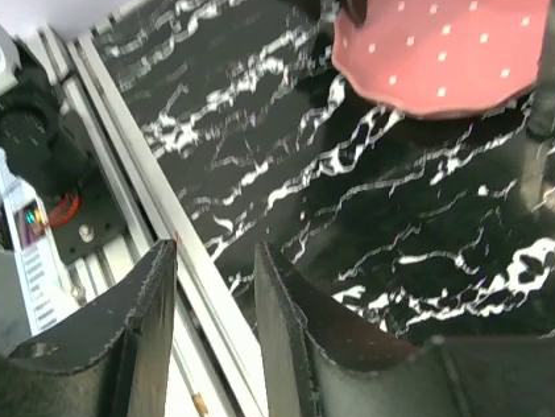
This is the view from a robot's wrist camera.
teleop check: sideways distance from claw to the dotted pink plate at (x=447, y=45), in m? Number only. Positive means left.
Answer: -0.197
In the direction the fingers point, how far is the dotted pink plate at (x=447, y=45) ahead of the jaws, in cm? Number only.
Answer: 29.3
